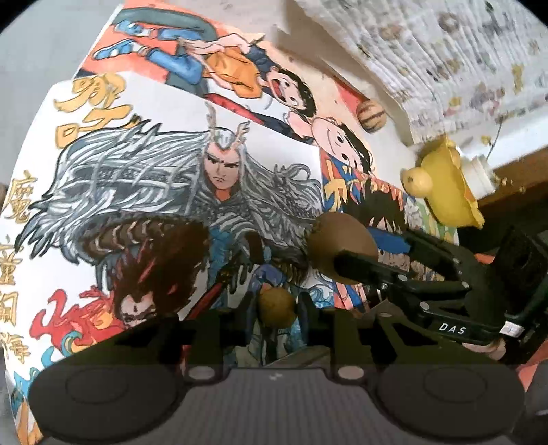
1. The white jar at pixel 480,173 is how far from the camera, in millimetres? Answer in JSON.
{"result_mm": 371}
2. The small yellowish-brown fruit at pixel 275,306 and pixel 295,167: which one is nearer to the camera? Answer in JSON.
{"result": "small yellowish-brown fruit at pixel 275,306"}
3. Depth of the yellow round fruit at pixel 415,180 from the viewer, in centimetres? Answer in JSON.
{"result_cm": 37.9}
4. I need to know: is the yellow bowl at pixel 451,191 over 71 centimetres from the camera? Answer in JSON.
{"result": false}
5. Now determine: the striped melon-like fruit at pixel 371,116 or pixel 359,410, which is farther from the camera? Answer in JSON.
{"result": "striped melon-like fruit at pixel 371,116"}
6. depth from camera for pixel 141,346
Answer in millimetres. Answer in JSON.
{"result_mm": 71}
